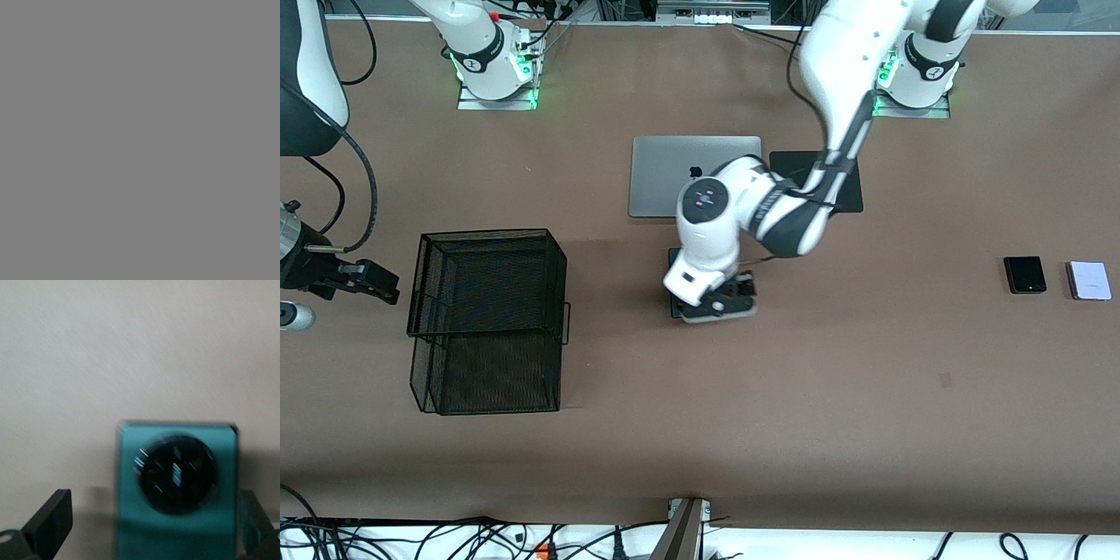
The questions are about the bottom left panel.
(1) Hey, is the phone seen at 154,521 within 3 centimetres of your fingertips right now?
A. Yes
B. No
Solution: A.
